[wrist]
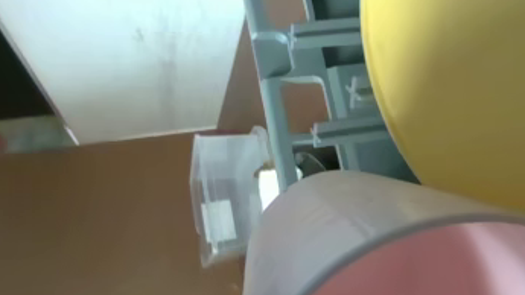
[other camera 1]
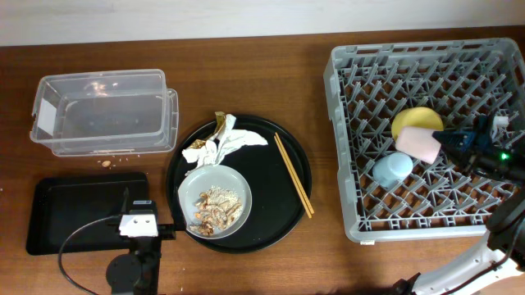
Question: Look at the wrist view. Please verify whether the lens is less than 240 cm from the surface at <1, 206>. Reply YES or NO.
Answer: YES

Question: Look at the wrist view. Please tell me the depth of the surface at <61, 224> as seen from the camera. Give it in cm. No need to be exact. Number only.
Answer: 117

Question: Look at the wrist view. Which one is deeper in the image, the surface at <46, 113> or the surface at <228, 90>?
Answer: surface at <46, 113>

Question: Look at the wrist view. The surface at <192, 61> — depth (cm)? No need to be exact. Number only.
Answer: 91

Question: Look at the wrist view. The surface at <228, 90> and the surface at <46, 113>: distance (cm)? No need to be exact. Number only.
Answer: 51

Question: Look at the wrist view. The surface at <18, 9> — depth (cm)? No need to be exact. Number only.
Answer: 67

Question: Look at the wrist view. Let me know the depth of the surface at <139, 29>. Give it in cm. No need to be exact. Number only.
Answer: 77

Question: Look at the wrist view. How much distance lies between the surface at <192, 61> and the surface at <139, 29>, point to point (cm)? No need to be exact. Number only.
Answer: 15

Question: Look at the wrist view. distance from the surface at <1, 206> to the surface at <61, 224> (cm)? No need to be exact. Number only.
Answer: 15

